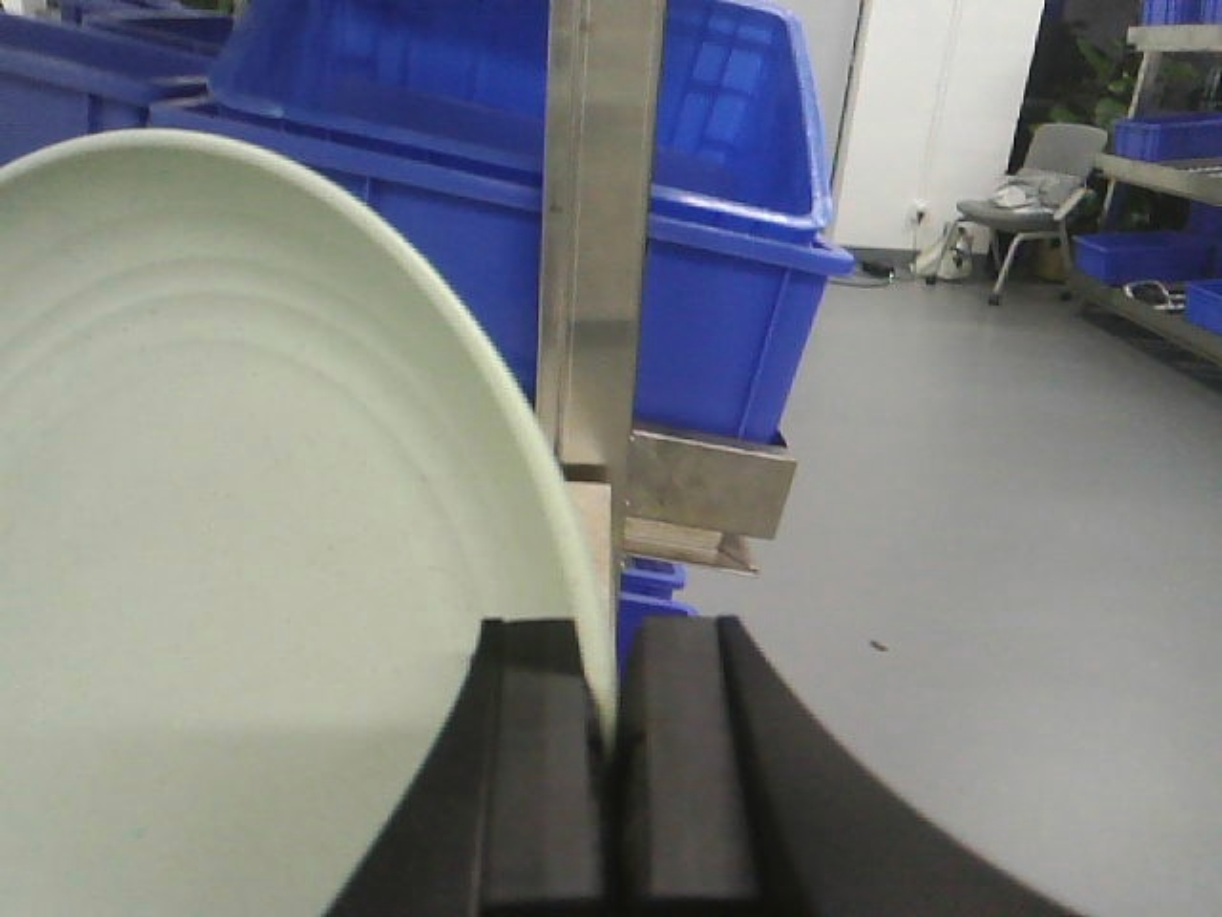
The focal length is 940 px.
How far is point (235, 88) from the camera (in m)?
0.61
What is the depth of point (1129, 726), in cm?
148.6
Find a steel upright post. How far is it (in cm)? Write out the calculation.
Position in the image: (602, 230)
Opposite edges: (540, 309), (637, 314)
Apparent size = √((637 − 540)² + (314 − 309)²) = 97 px
True size ≈ 6.1 cm
Depth = focal length × true size / apparent size = 940 × 6.1 / 97 = 59.1 cm
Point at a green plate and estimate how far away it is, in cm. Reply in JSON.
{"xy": [251, 518], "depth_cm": 16.4}
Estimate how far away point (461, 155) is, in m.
0.62
